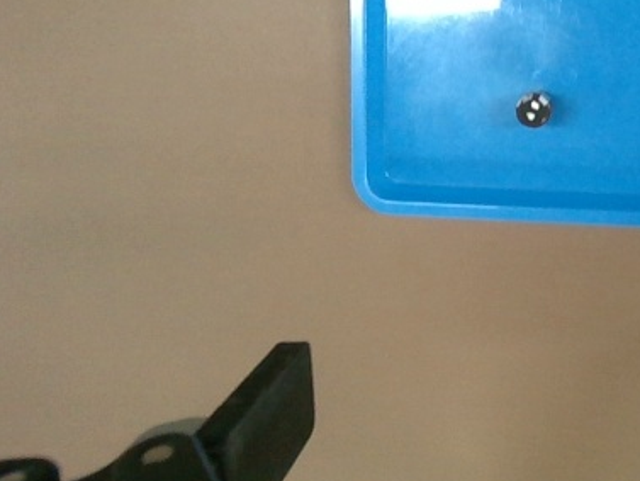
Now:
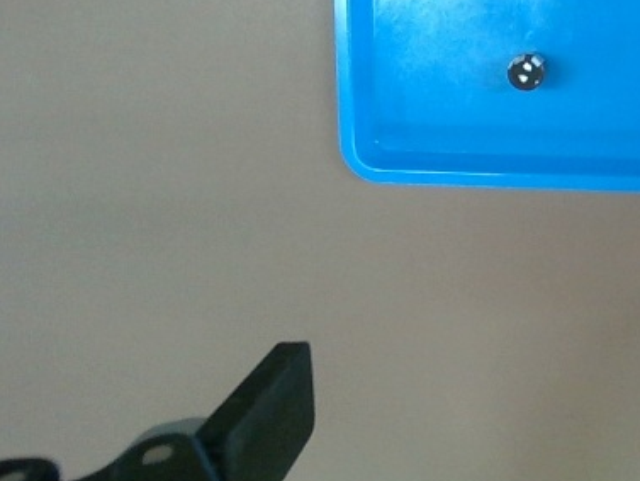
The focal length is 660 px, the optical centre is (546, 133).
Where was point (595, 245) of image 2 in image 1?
[596, 278]
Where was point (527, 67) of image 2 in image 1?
[534, 105]
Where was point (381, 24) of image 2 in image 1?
[394, 62]
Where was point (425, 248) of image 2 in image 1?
[431, 279]
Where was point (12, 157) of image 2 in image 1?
[32, 183]
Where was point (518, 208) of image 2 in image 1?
[523, 240]
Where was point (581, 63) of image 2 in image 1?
[585, 102]
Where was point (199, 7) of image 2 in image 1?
[220, 43]
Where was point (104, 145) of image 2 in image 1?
[122, 173]
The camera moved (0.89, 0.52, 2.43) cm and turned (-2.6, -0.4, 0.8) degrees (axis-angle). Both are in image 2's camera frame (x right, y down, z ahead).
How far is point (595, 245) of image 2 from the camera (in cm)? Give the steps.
Match in image 1: (596, 278)
Lens distortion: small
Without the rotation = (596, 278) rotated by (2.6, 0.4, -0.8) degrees = (602, 246)
Disparity in x = 602 - 595 = 7 px, too small to triangulate
Estimated depth ~ 62.0 cm
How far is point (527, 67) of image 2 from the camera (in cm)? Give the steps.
Match in image 1: (534, 105)
Lens distortion: small
Without the rotation = (534, 105) rotated by (2.6, 0.4, -0.8) degrees = (538, 75)
Disparity in x = 538 - 527 = 11 px
Pixels from centre = 538 - 546 = -8 px
Depth = (focal length * move right - pixels from centre * move ahead) / disparity = (660 * 0.89 - (-8) * 2.43) / 11 = (587.4 - (-19.44)) / 11 = 606.84 / 11 = 55.2 cm
